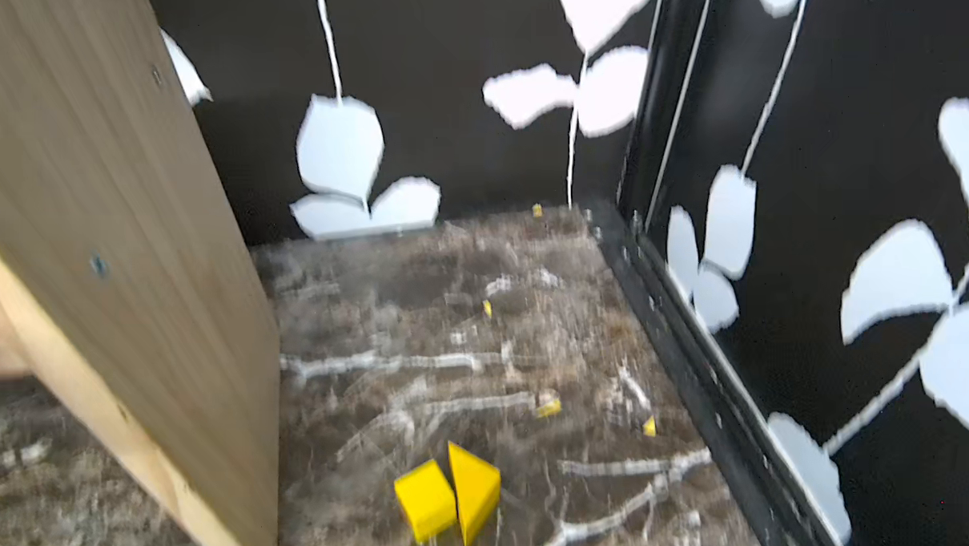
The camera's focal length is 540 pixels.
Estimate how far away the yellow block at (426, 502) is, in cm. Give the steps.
Real span ≈ 4.0 cm
Edge pixels: (410, 472), (442, 530)
Apparent span = √((442 − 410)² + (530 − 472)²) = 66 px
Depth = focal length × real span ÷ apparent span = 540 × 4.0 ÷ 66 = 32.7 cm
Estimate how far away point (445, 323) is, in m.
0.463
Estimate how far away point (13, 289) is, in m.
0.146
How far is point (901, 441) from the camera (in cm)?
37.6
